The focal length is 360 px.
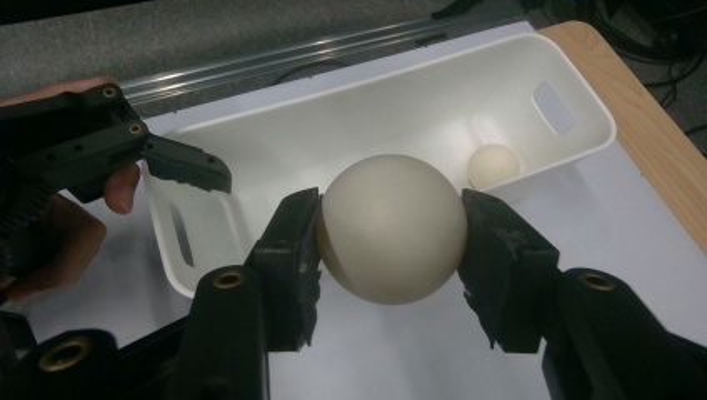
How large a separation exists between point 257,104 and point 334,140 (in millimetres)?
99

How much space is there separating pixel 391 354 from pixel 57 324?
236mm

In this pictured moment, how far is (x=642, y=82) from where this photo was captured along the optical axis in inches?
48.07

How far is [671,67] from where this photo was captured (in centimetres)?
125.5

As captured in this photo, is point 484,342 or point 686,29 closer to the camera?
point 484,342

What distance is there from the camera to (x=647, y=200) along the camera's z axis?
1.049ft

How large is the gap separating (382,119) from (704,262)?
0.971 feet

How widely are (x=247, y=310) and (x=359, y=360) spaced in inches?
8.53

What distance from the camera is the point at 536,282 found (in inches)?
2.75

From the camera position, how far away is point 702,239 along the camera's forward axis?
32.9cm

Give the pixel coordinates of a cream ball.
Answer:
(392, 229)

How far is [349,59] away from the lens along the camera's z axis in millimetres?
1255

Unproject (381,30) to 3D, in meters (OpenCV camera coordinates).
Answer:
(0.096, -0.577, 1.236)

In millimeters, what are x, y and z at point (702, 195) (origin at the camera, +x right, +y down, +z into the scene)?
(337, -4, 347)

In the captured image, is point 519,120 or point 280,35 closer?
point 519,120

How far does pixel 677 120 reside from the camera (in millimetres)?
1170

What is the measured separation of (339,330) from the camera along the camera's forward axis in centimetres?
26.0

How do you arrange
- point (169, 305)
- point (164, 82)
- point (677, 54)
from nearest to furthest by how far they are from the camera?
1. point (169, 305)
2. point (164, 82)
3. point (677, 54)
